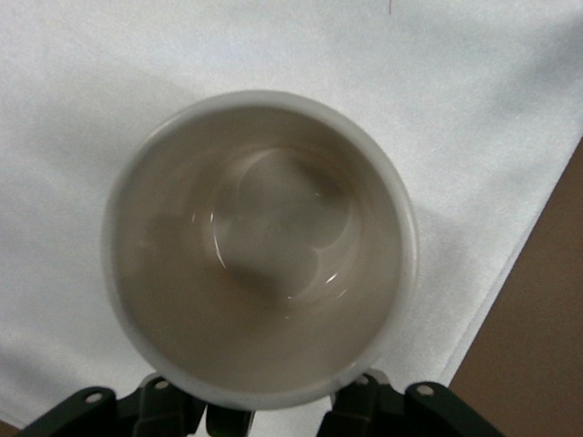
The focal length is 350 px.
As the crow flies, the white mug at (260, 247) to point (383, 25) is 12.6 cm.
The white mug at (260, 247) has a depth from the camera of 17.1 cm.
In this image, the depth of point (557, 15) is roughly 16.7 cm.
